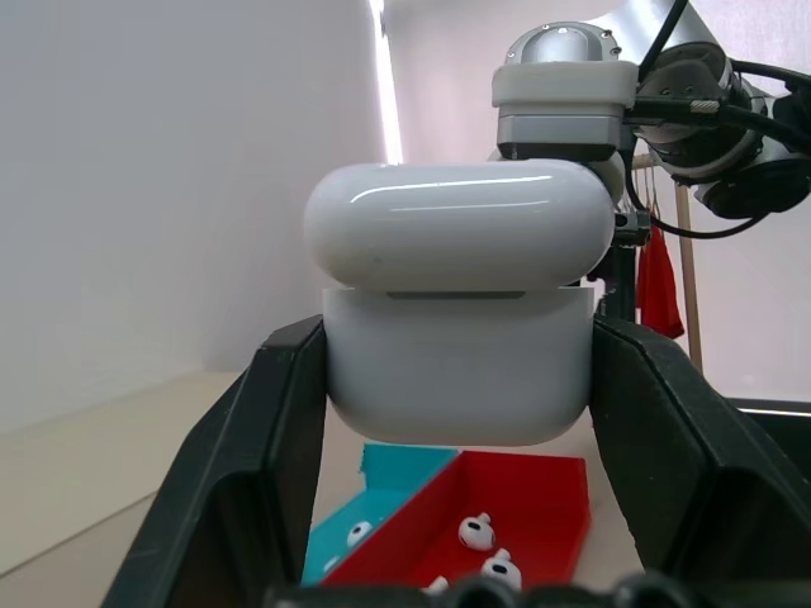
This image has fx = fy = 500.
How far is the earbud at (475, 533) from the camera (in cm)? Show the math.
Physical size: about 1.7 cm
Edge pixels: (460, 538), (492, 529)
Size in the image = sqrt((492 - 460)^2 + (538 - 529)^2) = 33 px
Depth = focal length * physical size / size in the image = 500 * 1.7 / 33 = 25.8 cm
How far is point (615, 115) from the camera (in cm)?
16.1
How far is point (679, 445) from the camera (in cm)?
6.3
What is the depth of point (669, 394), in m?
0.066
